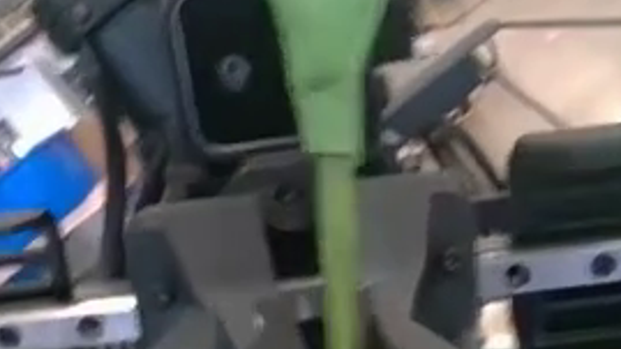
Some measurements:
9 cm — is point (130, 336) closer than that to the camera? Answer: no
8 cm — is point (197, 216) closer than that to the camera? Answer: no
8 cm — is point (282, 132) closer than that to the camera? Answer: no
